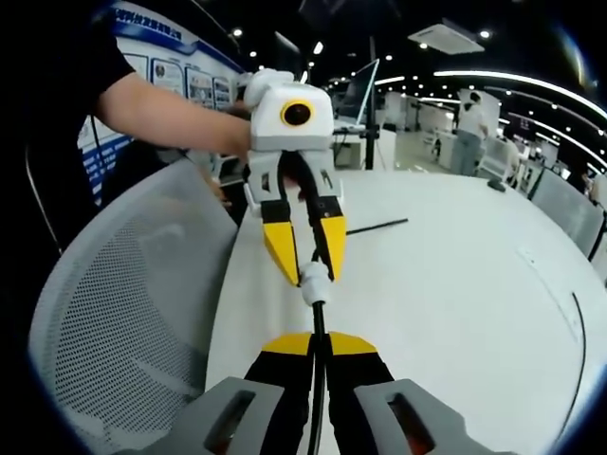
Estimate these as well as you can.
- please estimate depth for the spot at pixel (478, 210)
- 0.403 meters
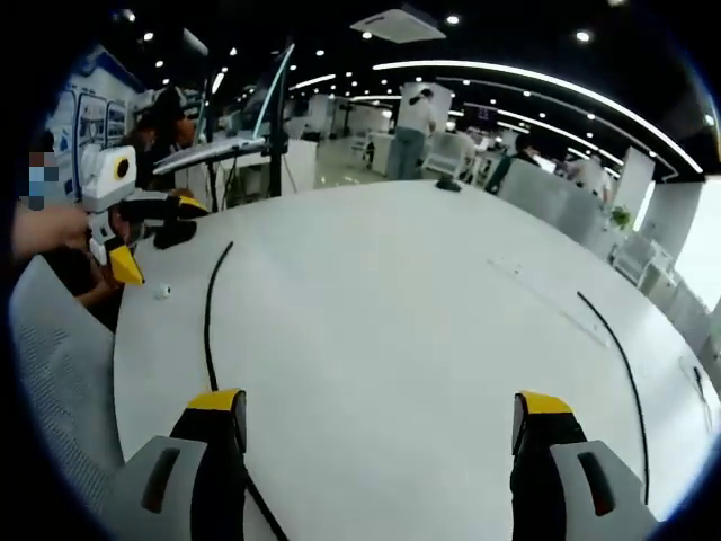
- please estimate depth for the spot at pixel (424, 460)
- 0.140 meters
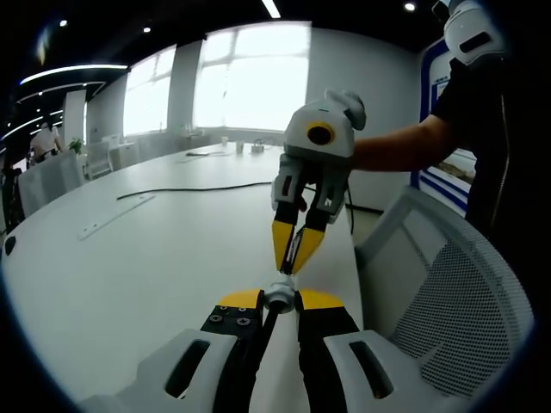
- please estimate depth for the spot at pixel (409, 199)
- 0.262 meters
